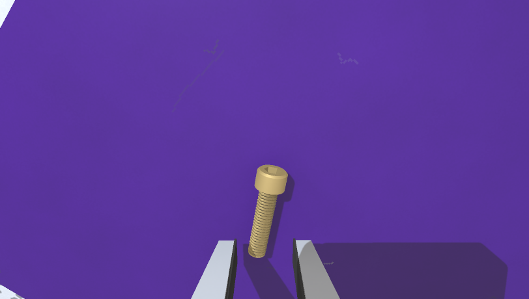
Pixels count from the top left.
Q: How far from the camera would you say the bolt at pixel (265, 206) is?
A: 12.3 cm.
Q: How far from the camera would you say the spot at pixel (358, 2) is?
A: 10.7 cm.
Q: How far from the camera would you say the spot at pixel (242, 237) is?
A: 13.9 cm.
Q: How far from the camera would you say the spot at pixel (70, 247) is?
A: 14.2 cm.
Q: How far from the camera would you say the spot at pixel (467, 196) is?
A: 13.1 cm.
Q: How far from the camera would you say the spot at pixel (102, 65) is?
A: 11.5 cm.
